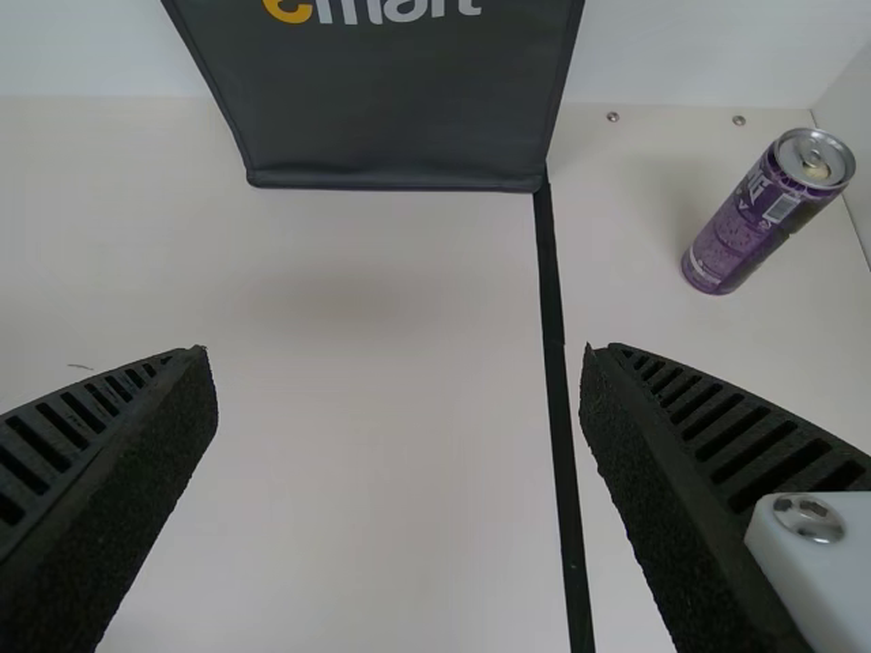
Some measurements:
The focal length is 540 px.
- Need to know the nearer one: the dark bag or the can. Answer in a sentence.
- It's the can.
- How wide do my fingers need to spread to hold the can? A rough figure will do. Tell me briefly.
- 0.06 m wide.
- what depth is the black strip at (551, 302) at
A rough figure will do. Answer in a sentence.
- That's 0.49 m.
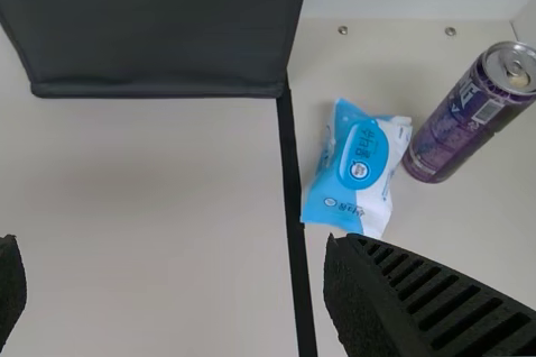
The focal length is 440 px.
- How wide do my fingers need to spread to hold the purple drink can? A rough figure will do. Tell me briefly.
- 0.05 m wide.
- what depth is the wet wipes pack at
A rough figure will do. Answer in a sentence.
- That's 0.42 m.
